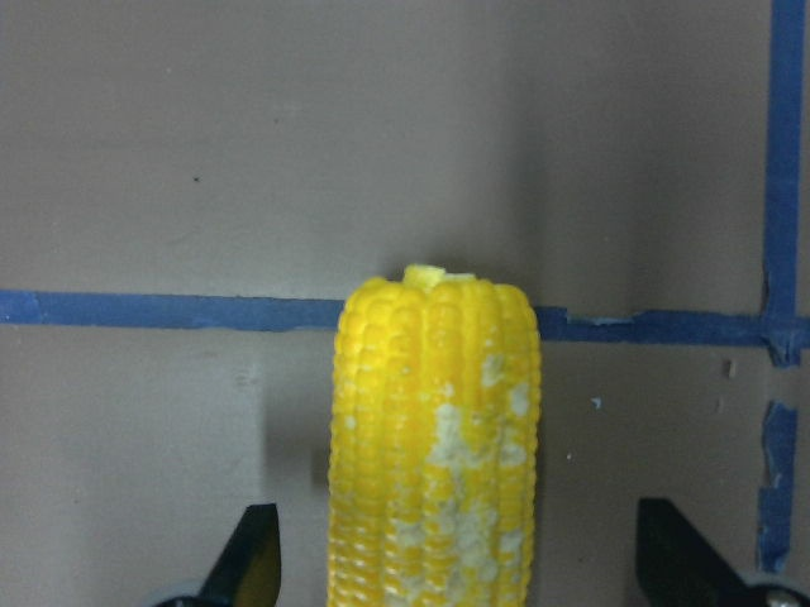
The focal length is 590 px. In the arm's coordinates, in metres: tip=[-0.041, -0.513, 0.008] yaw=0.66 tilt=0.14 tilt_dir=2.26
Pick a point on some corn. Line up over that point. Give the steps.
Corn: at (437, 378)
Spot straight below the gripper: (454, 516)
Gap right in the image ≈ -0.005 m
Gap up in the image ≈ 0.041 m
Image right, in the arm's axes = (cos(yaw), sin(yaw)) = (cos(0.66), sin(0.66)) = (0.790, 0.613)
Image up, in the arm's axes = (-sin(yaw), cos(yaw)) = (-0.613, 0.790)
Move = gap right * image right + gap up * image up = -0.005 * (0.790, 0.613) + 0.041 * (-0.613, 0.790) = (-0.029, 0.029) m
New position = tip + move = (-0.041, -0.513) + (-0.029, 0.029) = (-0.070, -0.484) m
Distance to move = sqrt((-0.029)^2 + 0.029^2) = 0.041 m
Lined up already (within 0.02 m)? 0.041 >= 0.02, so no
